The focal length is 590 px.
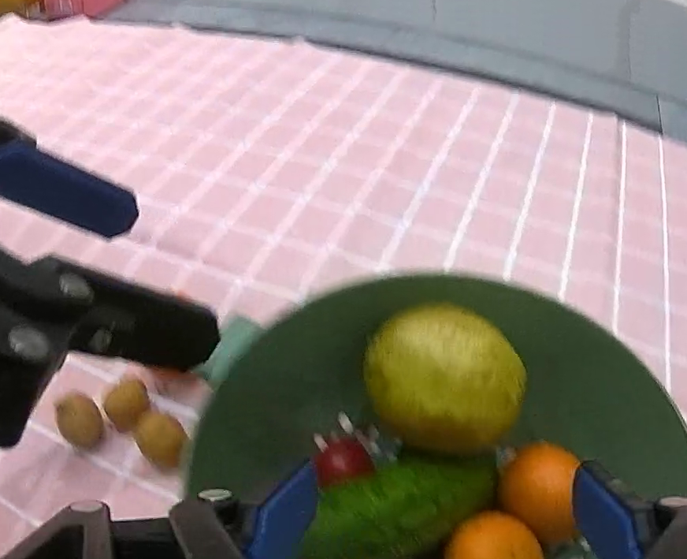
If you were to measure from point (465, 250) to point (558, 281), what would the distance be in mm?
66

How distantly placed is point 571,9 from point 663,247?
1.331 m

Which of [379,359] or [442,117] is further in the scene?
[442,117]

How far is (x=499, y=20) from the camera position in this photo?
5.088ft

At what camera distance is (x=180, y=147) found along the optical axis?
1.571ft

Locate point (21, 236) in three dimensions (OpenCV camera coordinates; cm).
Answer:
(-25.0, -3.7, 40.4)

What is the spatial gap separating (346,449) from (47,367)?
0.185 meters

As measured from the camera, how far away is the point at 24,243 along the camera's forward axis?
398mm

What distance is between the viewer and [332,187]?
17.18 inches

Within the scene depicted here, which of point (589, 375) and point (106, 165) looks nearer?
point (589, 375)

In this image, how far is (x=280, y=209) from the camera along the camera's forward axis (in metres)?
0.417

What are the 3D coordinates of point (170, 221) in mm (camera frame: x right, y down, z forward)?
(-125, -43, 410)

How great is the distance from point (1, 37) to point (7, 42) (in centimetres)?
4.2

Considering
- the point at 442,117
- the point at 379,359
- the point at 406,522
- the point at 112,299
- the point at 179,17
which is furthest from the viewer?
the point at 179,17

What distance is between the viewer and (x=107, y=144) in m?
0.487

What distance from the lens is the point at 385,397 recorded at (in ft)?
0.756

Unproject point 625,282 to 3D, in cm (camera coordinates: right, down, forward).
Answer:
(19.1, 0.0, 36.9)

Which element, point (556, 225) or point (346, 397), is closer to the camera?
point (346, 397)

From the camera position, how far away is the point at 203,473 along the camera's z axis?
0.201m

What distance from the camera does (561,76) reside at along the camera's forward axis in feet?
5.011

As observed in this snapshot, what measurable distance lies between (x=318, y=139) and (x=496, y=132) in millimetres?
157

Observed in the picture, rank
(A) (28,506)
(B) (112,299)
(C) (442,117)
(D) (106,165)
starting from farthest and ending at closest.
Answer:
1. (C) (442,117)
2. (D) (106,165)
3. (A) (28,506)
4. (B) (112,299)

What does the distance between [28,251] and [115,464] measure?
19.8cm
